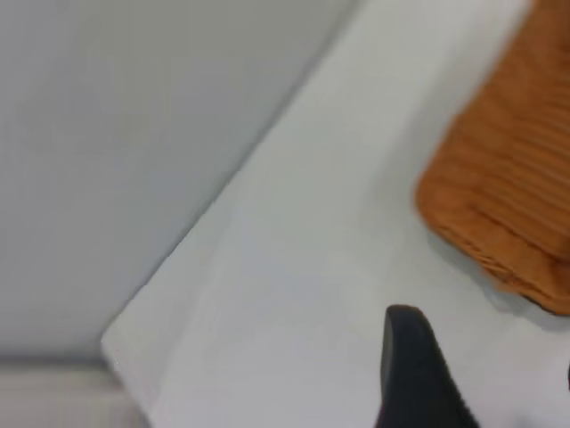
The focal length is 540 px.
### What is the distance between the camera and the brown basket at pixel (508,187)?
A) 61.0 cm B) 104.9 cm
A

### What is the distance between the camera and pixel (471,337)?
A) 64.0 cm B) 110.7 cm
A

### What is the distance between the camera and pixel (468,177)?
A) 61.4 cm B) 37.6 cm
A

### What is the distance between the camera and pixel (557,37)?
A) 57.7 cm B) 100.3 cm
A

